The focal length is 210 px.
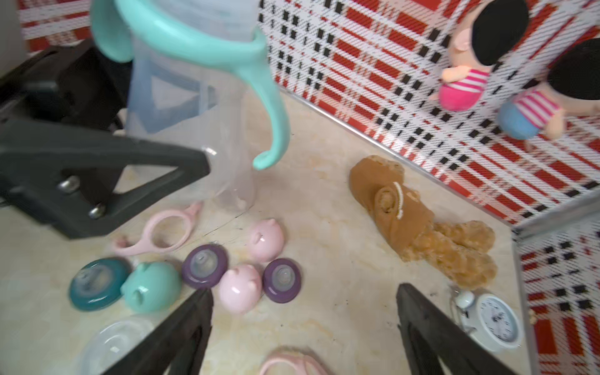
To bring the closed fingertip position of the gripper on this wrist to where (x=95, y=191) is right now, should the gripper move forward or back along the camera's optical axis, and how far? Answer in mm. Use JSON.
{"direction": "forward", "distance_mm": 22}

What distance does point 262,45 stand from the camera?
10.2cm

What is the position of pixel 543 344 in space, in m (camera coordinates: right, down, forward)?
(0.527, 0.326, 0.457)

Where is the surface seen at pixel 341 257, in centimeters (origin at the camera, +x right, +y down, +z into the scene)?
(8.0, 13.7, 42.6)

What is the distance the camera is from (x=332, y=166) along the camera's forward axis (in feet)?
1.832

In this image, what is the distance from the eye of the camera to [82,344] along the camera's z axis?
27.3 cm

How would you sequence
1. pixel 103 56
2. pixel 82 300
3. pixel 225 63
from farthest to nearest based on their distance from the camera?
pixel 82 300
pixel 103 56
pixel 225 63

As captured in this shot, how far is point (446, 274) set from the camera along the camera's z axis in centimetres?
37.5

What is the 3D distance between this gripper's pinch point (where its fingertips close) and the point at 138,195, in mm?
117

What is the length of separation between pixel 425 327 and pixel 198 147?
0.140 m

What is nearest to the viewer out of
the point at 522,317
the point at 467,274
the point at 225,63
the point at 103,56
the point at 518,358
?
the point at 225,63

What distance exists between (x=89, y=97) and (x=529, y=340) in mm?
823

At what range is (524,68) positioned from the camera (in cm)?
42.5

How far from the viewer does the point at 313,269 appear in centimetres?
39.8

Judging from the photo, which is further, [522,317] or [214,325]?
[522,317]

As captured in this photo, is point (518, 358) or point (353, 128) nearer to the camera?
point (518, 358)

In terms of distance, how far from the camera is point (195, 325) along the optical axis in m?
0.083

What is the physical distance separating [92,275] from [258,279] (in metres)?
0.226

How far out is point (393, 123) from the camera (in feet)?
2.096

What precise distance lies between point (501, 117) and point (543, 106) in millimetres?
61

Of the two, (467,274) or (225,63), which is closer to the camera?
(225,63)

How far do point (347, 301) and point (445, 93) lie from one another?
424 millimetres

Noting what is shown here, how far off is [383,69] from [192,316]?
63.7 cm

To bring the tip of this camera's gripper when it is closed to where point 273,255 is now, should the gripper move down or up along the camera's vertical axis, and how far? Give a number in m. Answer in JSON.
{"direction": "down", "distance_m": 0.067}

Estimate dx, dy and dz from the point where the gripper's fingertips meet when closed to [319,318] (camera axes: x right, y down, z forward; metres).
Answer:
(0.029, 0.162, 0.261)

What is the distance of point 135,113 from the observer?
12.7 centimetres

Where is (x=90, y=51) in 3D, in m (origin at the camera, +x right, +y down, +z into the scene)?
(-0.142, -0.083, 0.141)
